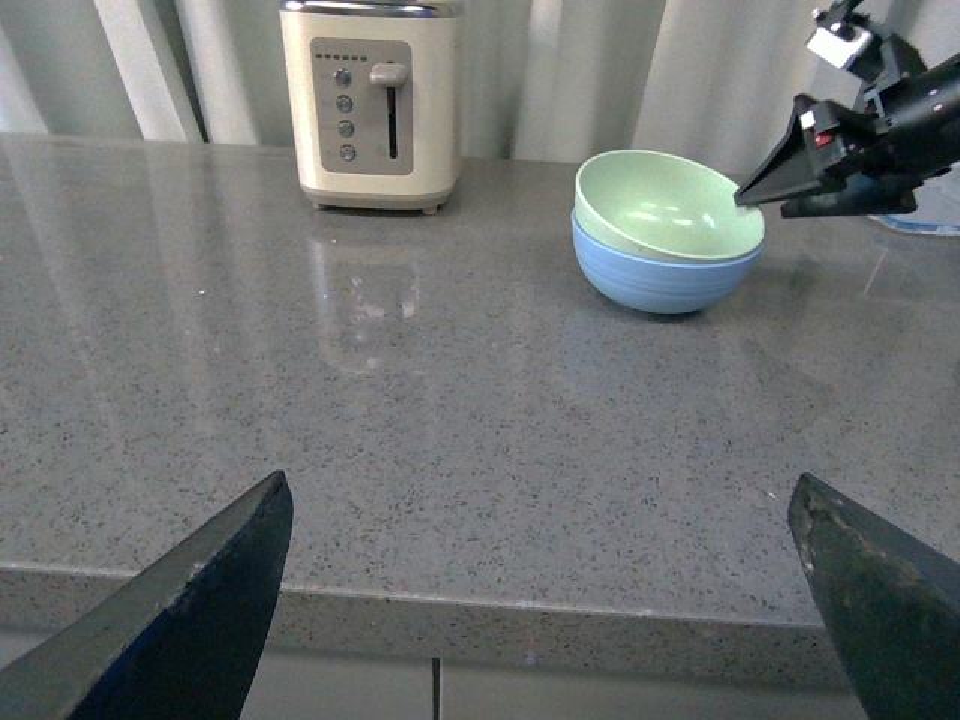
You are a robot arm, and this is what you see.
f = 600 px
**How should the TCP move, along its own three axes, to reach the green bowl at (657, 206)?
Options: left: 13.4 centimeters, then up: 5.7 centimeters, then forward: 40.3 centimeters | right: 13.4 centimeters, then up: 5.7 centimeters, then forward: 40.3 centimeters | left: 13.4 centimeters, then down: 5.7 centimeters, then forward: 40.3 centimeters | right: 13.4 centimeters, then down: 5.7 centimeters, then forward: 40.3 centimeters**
right: 13.4 centimeters, then down: 5.7 centimeters, then forward: 40.3 centimeters

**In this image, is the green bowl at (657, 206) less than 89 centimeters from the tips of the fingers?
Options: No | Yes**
Yes

